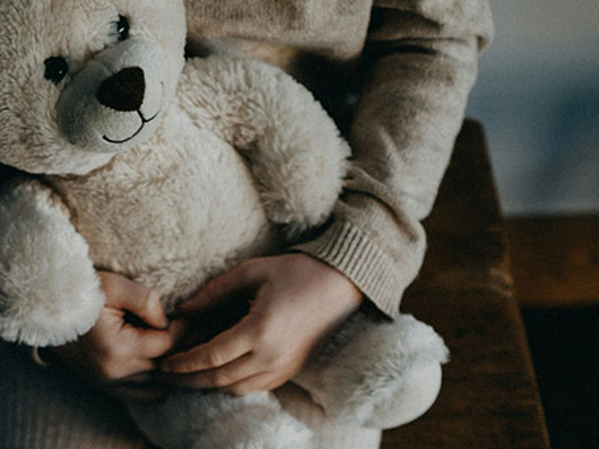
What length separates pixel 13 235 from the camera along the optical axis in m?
0.47

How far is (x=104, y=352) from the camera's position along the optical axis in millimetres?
530

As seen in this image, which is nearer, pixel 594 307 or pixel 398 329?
pixel 398 329

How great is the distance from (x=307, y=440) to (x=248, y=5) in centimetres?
36

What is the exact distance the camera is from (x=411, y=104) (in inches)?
25.5

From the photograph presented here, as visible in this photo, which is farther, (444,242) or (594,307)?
(594,307)

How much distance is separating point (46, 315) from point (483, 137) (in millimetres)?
655

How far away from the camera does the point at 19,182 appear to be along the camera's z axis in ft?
1.65

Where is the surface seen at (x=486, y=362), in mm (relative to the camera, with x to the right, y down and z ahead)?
(182, 136, 711)

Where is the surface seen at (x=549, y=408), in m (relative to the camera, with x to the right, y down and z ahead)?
(0.38, 0.29, 1.12)

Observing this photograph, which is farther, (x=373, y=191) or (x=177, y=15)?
(x=373, y=191)

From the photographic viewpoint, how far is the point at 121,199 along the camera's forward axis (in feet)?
1.61

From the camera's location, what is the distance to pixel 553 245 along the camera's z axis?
1212mm

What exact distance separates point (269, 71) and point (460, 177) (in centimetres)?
43

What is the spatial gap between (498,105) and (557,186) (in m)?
0.21

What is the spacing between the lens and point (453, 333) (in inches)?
29.0

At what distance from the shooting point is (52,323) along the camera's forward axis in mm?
480

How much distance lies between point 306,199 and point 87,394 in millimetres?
251

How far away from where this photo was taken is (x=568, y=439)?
1.10 metres

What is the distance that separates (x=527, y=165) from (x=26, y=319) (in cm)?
87

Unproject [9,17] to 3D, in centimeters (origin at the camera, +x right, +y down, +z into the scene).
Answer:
(-17, -12, 40)

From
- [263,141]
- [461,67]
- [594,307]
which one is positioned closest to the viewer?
[263,141]

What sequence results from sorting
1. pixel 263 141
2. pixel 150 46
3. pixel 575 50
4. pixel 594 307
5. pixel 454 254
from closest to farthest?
1. pixel 150 46
2. pixel 263 141
3. pixel 454 254
4. pixel 575 50
5. pixel 594 307
